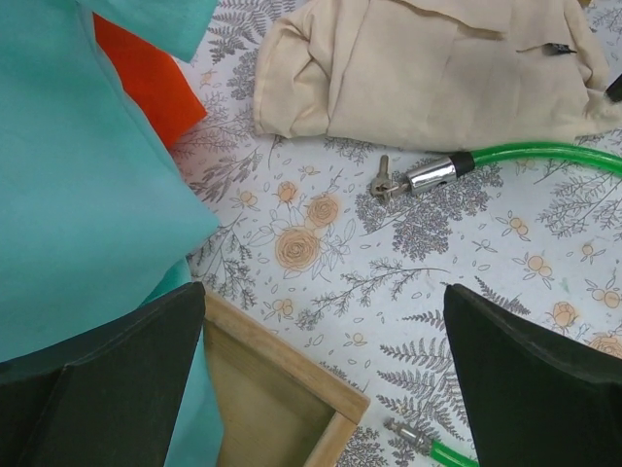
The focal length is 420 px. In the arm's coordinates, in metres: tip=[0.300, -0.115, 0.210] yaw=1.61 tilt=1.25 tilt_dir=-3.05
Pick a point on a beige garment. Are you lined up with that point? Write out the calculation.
Beige garment: pixel (430, 75)
Where the gripper would land if lowered vertically: (361, 351)
Error right in the image ≈ 0.063 m
Error up in the image ≈ 0.207 m
Image right, in the arm's axes = (cos(yaw), sin(yaw)) = (cos(1.61), sin(1.61)) = (-0.039, 0.999)
Image up, in the arm's axes = (-sin(yaw), cos(yaw)) = (-0.999, -0.039)
Move = error right · image right + error up · image up = 0.063 · (-0.039, 0.999) + 0.207 · (-0.999, -0.039) = (-0.209, 0.055) m
Goal = tip + move = (0.300, -0.115) + (-0.209, 0.055) = (0.091, -0.060) m
Length of the move = √((-0.209)² + 0.055²) = 0.216 m
Lined up (within 0.02 m)? 0.216 ≥ 0.02, so no
